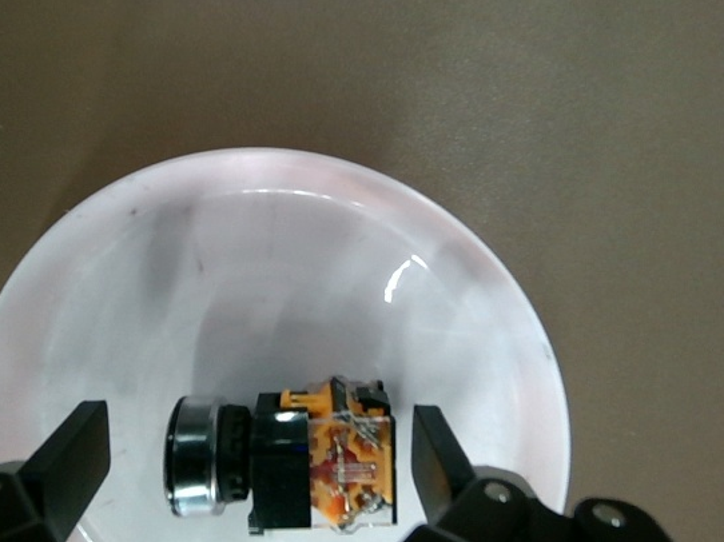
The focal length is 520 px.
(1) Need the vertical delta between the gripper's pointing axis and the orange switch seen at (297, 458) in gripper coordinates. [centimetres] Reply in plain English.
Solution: Target offset 0.4 cm down.
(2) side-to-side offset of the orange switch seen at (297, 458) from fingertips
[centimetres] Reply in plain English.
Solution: Something like 1.0 cm to the right.
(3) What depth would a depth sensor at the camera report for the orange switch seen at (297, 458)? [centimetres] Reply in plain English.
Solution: Around 14.7 cm.
